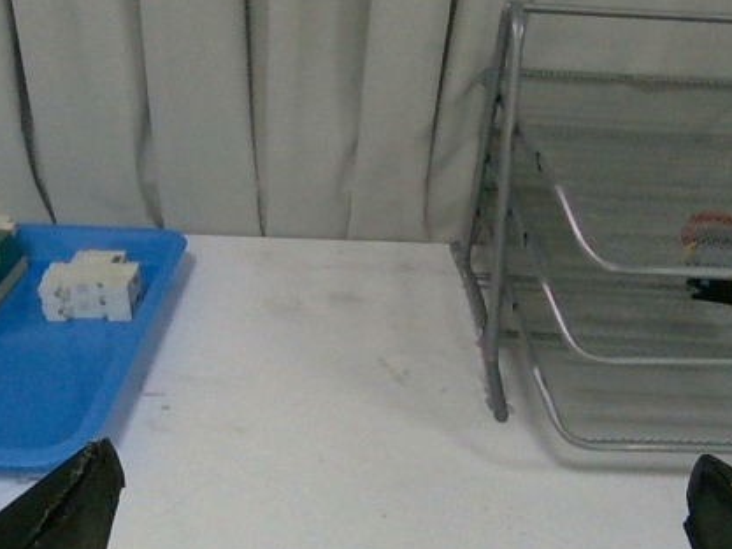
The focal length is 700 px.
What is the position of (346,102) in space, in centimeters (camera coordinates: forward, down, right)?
(66.9, -16.2, -1.9)

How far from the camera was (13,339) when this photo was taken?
1.848 ft

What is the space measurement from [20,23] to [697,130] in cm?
63.2

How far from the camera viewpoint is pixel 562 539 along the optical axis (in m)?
0.417

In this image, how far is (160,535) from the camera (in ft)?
1.301

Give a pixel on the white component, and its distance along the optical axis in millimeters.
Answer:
(88, 290), 582 millimeters

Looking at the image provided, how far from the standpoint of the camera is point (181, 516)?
1.348 ft

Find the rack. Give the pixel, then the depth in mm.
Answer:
(497, 221), 525 mm

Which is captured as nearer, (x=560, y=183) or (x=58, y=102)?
(x=560, y=183)

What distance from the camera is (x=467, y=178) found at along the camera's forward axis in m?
0.706

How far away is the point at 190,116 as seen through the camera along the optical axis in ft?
2.178

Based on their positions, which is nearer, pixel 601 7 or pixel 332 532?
pixel 332 532

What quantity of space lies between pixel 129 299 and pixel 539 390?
1.125 ft

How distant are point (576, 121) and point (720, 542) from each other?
0.627 meters

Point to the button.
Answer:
(711, 246)

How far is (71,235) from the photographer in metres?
0.688

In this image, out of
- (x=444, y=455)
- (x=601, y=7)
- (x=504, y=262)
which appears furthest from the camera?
(x=601, y=7)

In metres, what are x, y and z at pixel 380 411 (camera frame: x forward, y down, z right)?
(0.509, 0.100, 0.010)

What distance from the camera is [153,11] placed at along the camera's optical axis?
61.0cm

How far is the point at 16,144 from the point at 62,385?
0.297 meters
